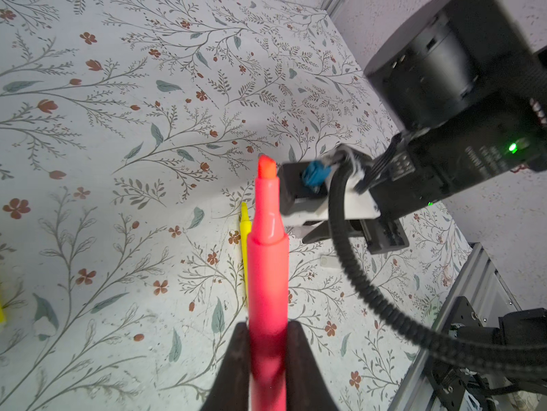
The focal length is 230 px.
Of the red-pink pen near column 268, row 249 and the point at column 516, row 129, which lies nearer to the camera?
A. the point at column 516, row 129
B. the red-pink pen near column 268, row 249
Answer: B. the red-pink pen near column 268, row 249
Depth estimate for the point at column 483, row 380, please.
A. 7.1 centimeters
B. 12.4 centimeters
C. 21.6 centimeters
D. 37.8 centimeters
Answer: D. 37.8 centimeters
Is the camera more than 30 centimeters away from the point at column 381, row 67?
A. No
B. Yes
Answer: A. No
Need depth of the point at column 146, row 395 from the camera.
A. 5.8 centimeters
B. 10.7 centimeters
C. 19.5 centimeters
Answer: C. 19.5 centimeters
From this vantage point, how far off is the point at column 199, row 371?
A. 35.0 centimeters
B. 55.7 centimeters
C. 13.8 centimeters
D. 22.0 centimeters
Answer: D. 22.0 centimeters
